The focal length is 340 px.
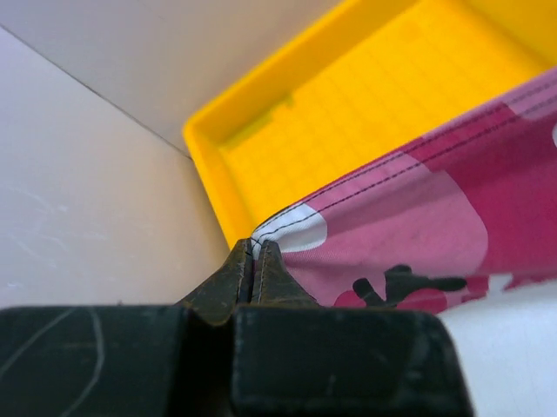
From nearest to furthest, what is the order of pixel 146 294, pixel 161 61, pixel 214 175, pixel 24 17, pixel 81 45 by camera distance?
pixel 146 294, pixel 24 17, pixel 81 45, pixel 161 61, pixel 214 175

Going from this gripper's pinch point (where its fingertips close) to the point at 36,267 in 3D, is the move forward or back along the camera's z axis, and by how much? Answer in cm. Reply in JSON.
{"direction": "forward", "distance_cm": 2.9}

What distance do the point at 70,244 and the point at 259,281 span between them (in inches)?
6.40

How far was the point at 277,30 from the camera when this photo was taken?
0.389m

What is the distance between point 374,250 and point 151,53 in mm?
310

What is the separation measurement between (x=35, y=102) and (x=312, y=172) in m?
0.270

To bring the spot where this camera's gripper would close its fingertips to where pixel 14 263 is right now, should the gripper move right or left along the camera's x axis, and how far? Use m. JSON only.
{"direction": "left", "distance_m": 0.123}

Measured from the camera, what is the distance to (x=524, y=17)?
325mm

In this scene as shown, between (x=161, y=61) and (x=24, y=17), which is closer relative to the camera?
(x=24, y=17)

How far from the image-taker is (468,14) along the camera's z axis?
1.205 ft

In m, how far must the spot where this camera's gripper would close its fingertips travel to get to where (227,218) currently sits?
0.232

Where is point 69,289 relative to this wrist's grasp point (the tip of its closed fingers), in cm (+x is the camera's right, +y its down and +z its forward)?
(-10.7, 2.7, 3.9)

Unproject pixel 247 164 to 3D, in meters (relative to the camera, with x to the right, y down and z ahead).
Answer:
(-0.031, -0.061, 0.443)

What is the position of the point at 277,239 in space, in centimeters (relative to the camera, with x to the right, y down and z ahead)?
(0.2, 1.1, 14.2)

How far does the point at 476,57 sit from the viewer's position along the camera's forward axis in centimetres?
35.1

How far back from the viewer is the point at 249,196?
1.404ft

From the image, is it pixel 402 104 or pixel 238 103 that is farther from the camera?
pixel 238 103

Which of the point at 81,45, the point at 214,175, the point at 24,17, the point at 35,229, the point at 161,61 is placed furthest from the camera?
the point at 214,175

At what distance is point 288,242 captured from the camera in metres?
0.144

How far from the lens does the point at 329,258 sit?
156mm

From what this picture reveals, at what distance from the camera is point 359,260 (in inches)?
6.37

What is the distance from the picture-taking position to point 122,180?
0.299 metres

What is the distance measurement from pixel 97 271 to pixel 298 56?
0.328 m

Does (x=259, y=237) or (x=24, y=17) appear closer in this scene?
(x=259, y=237)

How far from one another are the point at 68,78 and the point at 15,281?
9.20 inches

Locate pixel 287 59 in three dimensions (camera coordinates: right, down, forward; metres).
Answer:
(0.019, -0.182, 0.406)

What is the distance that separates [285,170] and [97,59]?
22.8cm
